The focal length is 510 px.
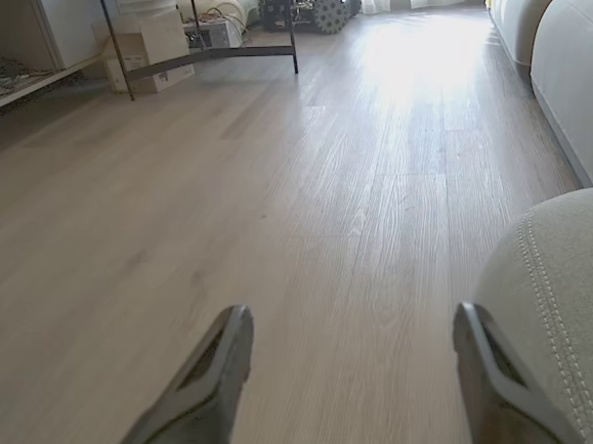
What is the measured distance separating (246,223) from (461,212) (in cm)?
48.6

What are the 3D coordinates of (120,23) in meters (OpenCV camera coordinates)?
(-0.731, -0.831, 2.229)

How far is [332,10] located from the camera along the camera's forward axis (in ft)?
10.223

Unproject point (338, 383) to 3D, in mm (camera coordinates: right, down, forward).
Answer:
(61, 234, 726)

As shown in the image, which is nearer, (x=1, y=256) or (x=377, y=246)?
(x=377, y=246)

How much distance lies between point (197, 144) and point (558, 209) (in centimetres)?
143.3

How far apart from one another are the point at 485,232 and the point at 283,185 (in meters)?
0.553

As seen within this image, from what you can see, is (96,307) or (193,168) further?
(193,168)

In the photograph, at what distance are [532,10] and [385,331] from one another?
1269mm

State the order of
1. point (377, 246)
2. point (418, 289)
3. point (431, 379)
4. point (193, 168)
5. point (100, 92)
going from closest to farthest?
point (431, 379), point (418, 289), point (377, 246), point (193, 168), point (100, 92)

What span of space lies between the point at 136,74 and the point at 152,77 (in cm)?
12.4

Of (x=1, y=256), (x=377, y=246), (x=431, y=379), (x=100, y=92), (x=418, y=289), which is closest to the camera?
(x=431, y=379)

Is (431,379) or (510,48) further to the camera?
(510,48)

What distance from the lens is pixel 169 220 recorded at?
1.269 metres

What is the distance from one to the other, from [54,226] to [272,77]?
132.2cm

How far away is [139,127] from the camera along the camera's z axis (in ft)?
6.436

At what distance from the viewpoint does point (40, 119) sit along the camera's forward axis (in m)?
2.251

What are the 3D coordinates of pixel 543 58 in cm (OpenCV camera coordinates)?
(66.7, -44.2, 132.8)

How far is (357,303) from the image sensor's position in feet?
2.870

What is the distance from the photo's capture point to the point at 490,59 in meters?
2.134

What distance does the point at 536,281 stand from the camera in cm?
35.3

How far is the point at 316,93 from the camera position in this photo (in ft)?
6.665

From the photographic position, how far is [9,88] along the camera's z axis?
195.4 centimetres
